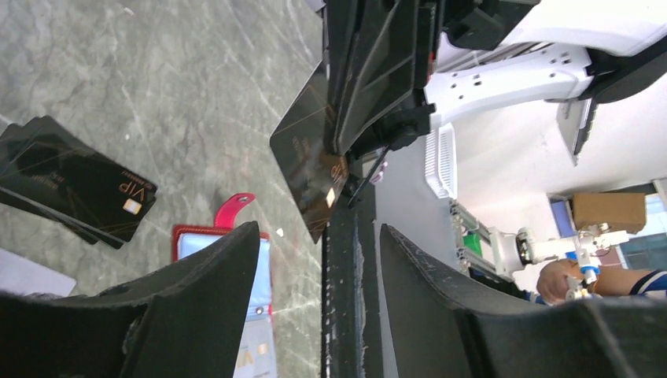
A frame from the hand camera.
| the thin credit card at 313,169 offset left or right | 0.4 centimetres to the left |
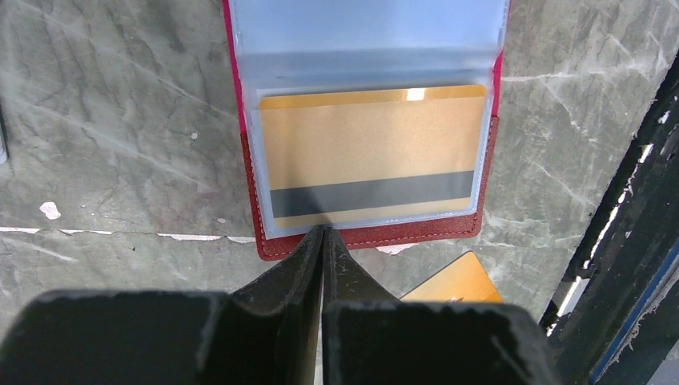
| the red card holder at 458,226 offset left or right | 6.2 centimetres to the right |
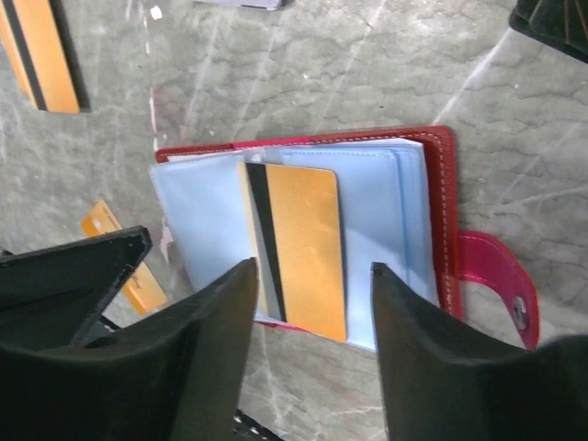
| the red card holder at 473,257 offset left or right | 6.1 centimetres to the right |
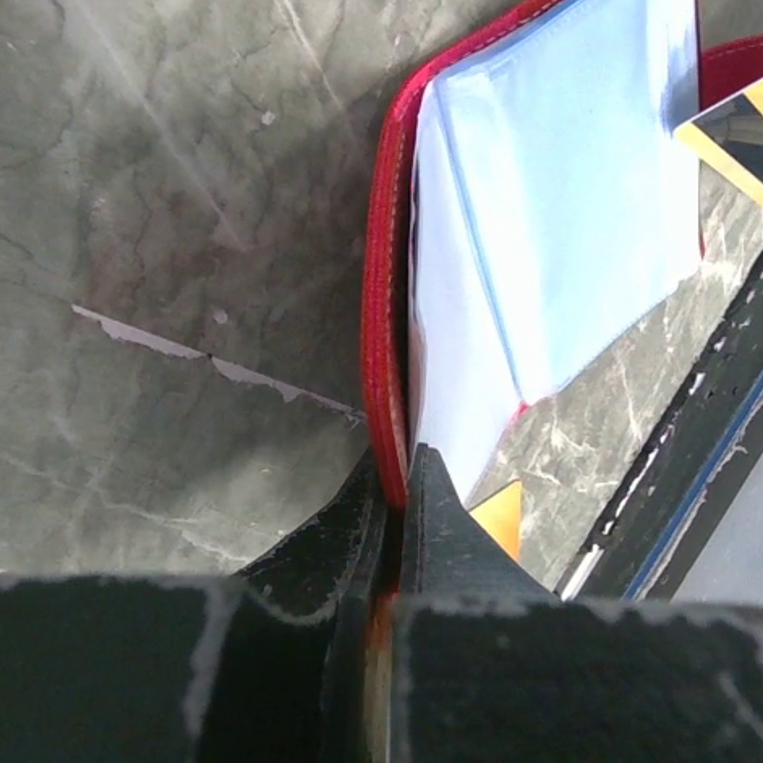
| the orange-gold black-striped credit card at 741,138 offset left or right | 8.5 centimetres to the right |
